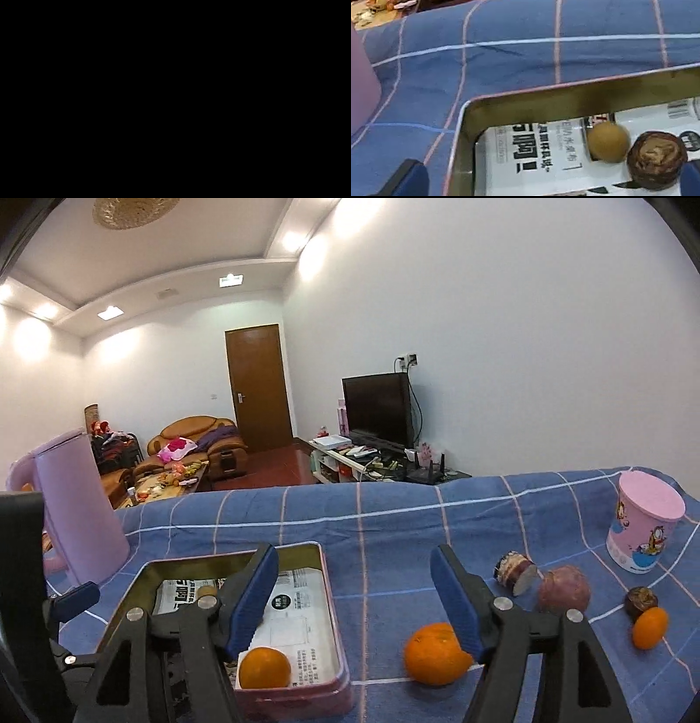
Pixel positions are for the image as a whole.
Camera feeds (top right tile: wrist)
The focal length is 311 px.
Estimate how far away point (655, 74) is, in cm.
20.1
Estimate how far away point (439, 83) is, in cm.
28.6
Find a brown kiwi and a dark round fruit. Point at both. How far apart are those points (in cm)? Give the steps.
Brown kiwi: at (608, 142), depth ≈ 19.1 cm
Dark round fruit: at (657, 160), depth ≈ 16.5 cm
Difference in the image plane ≈ 2.4 cm
Depth difference = 19.1 - 16.5 = 2.6 cm
Distance = √(difference in the image plane² + depth difference²) = √(2.4² + 2.6²) = 3.5 cm
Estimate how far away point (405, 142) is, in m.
0.229
